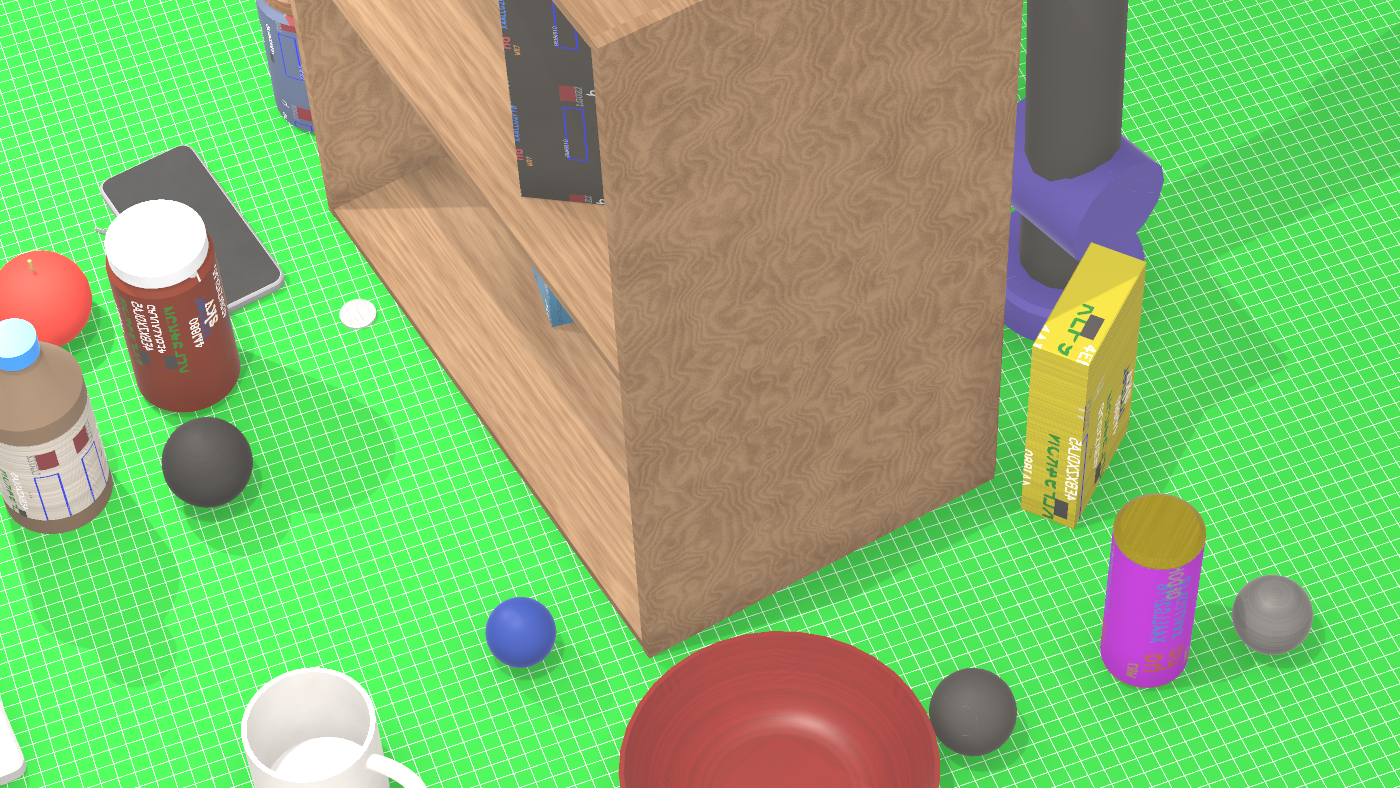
The camera is separated from the surface at (869, 659) by 2.02 m.
The coin at (357, 314) lies at roughly 2.24 m from the camera.
Of the pair the surface at (782, 355) and the surface at (227, 236), the one farther out is the surface at (227, 236).
Along the camera's viewing axis, the ball at (1272, 614) is 2.03 m out.
